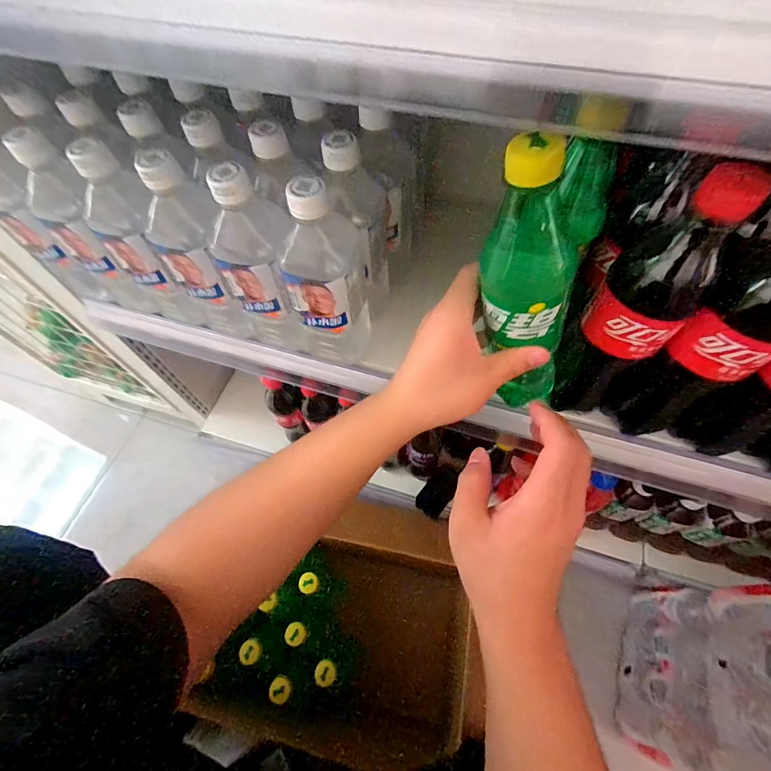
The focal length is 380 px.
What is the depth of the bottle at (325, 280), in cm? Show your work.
Endpoints: (315, 175), (327, 358)
Actual size ~ 17.0 cm
Apparent size = sqrt((327 - 315)**2 + (358 - 175)**2) = 183 px
Depth = focal length * actual size / apparent size = 380 * 17.0 / 183 = 35.3 cm
